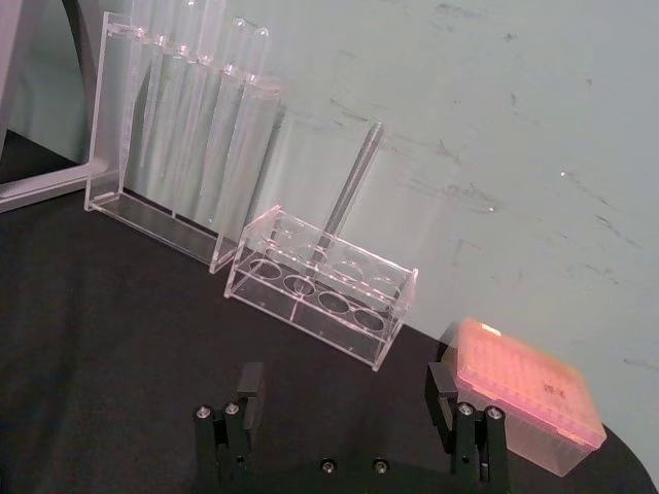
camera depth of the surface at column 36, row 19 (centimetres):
32
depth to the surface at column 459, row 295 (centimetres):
41
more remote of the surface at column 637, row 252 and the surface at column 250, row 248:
surface at column 250, row 248
